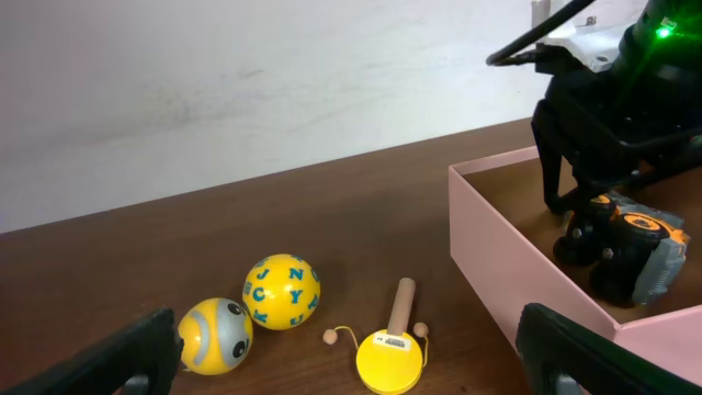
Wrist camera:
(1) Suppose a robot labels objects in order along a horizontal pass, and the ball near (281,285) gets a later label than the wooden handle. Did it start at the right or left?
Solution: Right.
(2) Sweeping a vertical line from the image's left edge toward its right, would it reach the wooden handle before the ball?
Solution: No.
